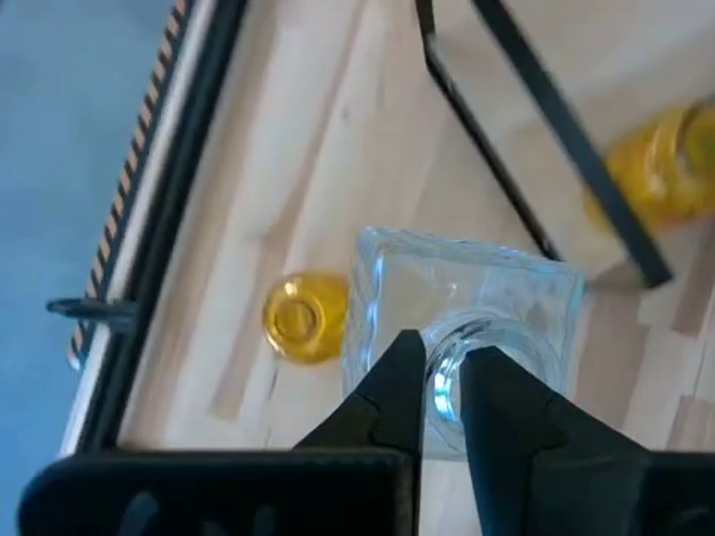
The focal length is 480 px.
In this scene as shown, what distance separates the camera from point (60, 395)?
4.587ft

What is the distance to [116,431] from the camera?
41.0cm

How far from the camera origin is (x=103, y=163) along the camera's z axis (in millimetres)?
1407

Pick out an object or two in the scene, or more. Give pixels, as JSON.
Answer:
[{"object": "clear square glass vase", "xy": [462, 304]}]

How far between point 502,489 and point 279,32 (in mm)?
414

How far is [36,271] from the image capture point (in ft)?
4.71

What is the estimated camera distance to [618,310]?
335 mm

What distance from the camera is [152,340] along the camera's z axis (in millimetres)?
411

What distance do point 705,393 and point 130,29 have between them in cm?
160.3

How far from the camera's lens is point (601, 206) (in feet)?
0.58

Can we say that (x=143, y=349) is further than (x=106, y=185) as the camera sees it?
No

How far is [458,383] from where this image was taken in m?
0.09

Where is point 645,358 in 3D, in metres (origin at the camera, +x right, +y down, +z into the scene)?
(0.208, 0.065, 0.329)

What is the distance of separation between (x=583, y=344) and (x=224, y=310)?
10.99 inches

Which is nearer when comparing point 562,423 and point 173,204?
point 562,423

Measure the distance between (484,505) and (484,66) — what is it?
1.016 feet

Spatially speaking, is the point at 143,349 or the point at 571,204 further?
the point at 143,349

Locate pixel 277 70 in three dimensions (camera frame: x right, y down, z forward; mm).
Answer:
(-64, -161, 402)
